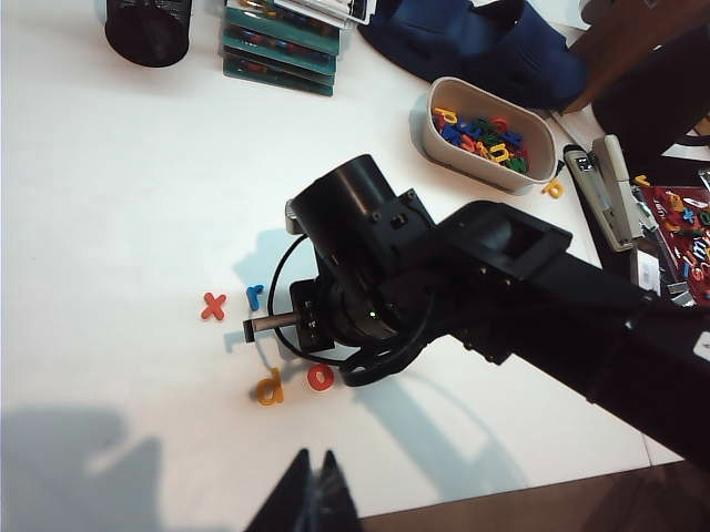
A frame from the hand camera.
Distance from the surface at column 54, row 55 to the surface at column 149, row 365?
About 32.9 cm.
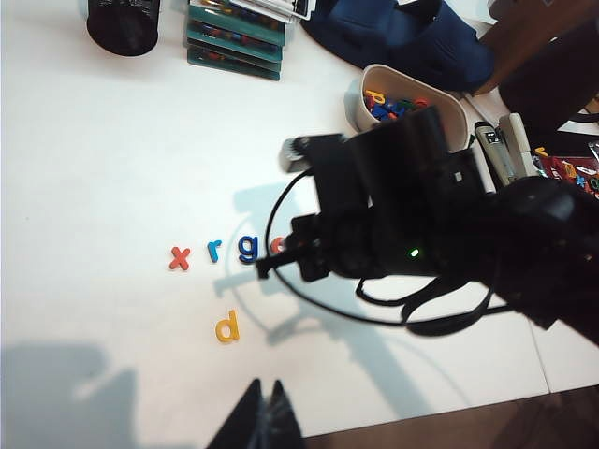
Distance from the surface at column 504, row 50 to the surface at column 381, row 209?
About 57.1 cm.
